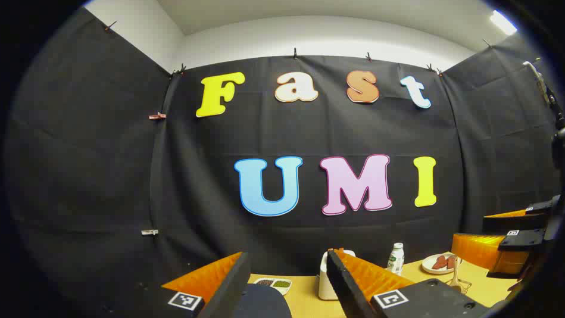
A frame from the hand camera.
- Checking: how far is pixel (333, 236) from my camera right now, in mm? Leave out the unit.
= 823
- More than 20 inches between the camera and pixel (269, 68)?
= yep
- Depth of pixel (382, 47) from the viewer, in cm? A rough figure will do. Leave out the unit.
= 105
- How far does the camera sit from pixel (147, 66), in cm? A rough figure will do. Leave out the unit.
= 85
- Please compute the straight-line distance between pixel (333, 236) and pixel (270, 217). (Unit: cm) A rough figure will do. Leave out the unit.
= 32
